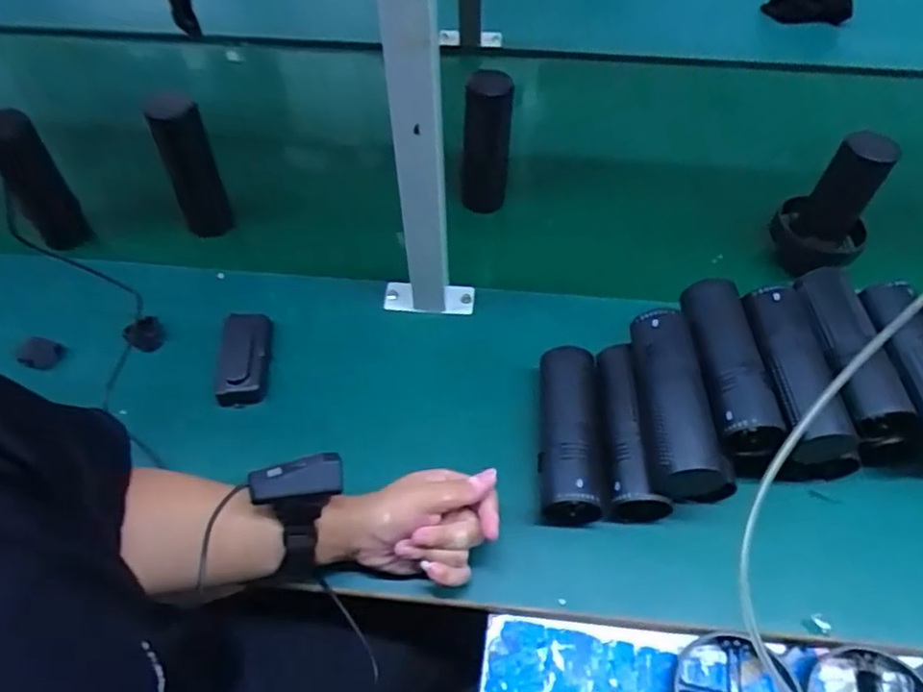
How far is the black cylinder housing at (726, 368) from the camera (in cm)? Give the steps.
Opposite edges: (699, 281), (763, 457)
Actual span ≈ 17.1 cm
Span in pixels = √((763 - 699)² + (457 - 281)²) = 187 px
Focal length ≈ 650 px
Depth = focal length × actual span / span in pixels = 650 × 17.1 / 187 = 59.4 cm
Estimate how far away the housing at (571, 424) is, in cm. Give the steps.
Opposite edges: (563, 346), (574, 526)
Actual span ≈ 17.0 cm
Span in pixels = √((574 - 563)² + (526 - 346)²) = 180 px
Depth = focal length × actual span / span in pixels = 650 × 17.0 / 180 = 61.4 cm
